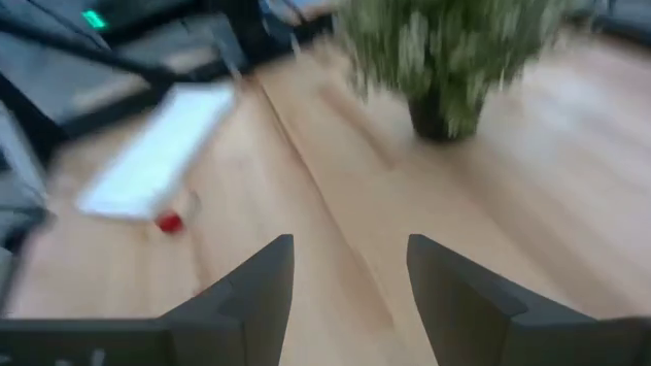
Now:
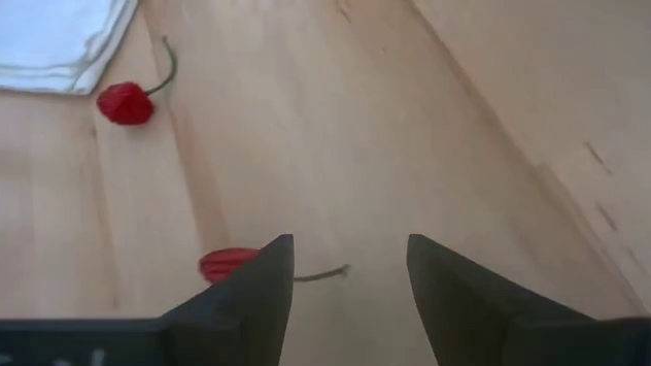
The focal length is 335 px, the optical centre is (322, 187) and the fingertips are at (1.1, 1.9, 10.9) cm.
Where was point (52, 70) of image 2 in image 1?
[131, 202]
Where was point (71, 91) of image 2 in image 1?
[139, 215]
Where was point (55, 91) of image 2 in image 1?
[130, 214]
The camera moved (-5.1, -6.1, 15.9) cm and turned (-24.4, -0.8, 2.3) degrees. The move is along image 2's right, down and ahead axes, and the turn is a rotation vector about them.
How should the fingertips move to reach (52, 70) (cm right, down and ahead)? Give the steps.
Match in image 1: (131, 202)
Lens distortion: small
Corrected for the turn = (131, 202) rotated by (24.4, 0.8, -2.3) degrees = (122, 62)
Shift in x = 122 - 52 = 70 px
Pixels from centre = 122 - 322 = -200 px
Depth = (focal length * move right - pixels from centre * move ahead) / shift = (335 * (-5.1) - (-200) * 15.9) / 70 = (-1708.5 - (-3180)) / 70 = 1471.5 / 70 = 21.0 cm
Right of the camera ~ -17.2 cm
Down from the camera ~ -7.4 cm
From the fingertips = (right, down, depth) - fingertips = (-17.2, -7.4, 21.0) - (1.1, 1.9, 10.9) = (-18.3, -9.3, 10.1) cm
Is that point where the fingertips would close? no
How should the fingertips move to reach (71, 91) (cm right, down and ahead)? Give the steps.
Match in image 1: (139, 215)
Lens distortion: small
Corrected for the turn = (139, 215) rotated by (24.4, 0.8, -2.3) degrees = (134, 76)
Shift in x = 134 - 71 = 63 px
Pixels from centre = 134 - 322 = -188 px
Depth = (focal length * move right - pixels from centre * move ahead) / shift = (335 * (-5.1) - (-188) * 15.9) / 63 = (-1708.5 - (-2989.2)) / 63 = 1280.7 / 63 = 20.3 cm
Right of the camera ~ -15.4 cm
Down from the camera ~ -5.9 cm
From the fingertips = (right, down, depth) - fingertips = (-15.4, -5.9, 20.3) - (1.1, 1.9, 10.9) = (-16.5, -7.8, 9.4) cm
Is that point where the fingertips would close? no
